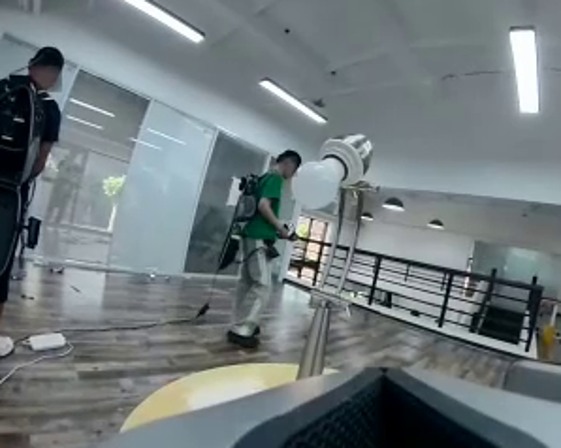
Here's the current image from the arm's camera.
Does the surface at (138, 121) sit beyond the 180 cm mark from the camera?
yes

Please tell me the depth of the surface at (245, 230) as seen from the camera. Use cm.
257.0 cm

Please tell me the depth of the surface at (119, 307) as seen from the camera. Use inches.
107.9 in

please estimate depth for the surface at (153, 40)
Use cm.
387.0 cm

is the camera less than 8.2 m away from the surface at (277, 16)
yes

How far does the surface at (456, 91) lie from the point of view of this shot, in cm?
346.4 cm

